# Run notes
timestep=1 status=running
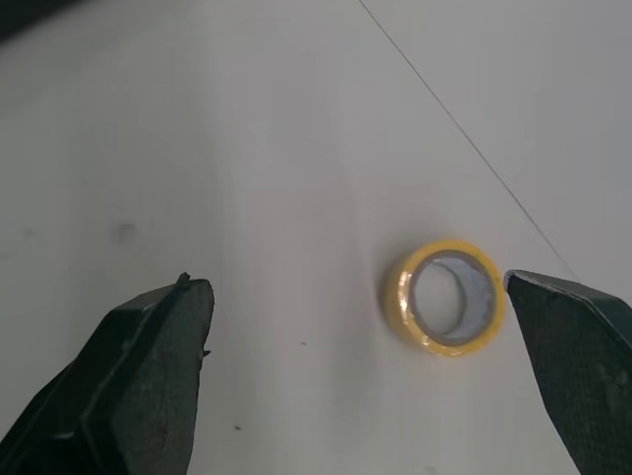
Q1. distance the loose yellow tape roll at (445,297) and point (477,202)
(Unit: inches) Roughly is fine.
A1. approx. 2 in

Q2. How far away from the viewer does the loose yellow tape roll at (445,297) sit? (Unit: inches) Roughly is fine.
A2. approx. 7 in

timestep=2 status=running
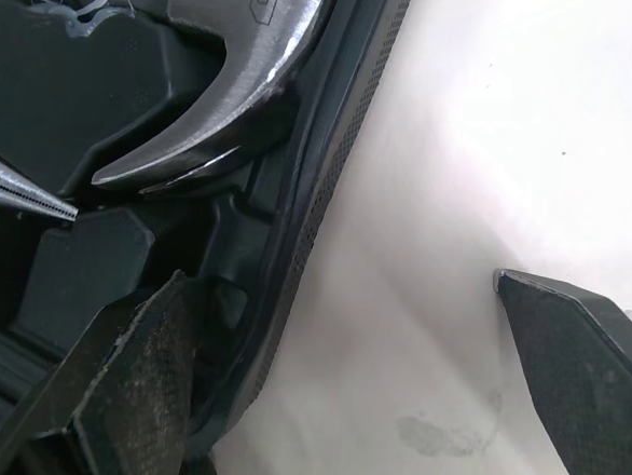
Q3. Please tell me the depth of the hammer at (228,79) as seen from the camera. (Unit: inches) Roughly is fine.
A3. approx. 3 in

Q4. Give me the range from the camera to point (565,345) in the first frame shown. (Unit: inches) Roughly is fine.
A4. approx. 3 in

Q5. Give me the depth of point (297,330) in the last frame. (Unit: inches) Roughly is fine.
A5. approx. 4 in

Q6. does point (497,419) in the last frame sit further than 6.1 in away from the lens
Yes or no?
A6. no

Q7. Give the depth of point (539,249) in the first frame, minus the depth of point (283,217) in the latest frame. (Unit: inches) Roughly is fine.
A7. 4 in

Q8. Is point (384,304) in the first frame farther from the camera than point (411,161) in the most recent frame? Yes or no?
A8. yes

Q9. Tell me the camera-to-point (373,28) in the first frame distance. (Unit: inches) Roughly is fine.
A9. approx. 7 in

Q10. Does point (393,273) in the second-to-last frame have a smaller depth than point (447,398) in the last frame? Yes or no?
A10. no

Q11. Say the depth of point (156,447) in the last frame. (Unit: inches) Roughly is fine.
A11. approx. 3 in

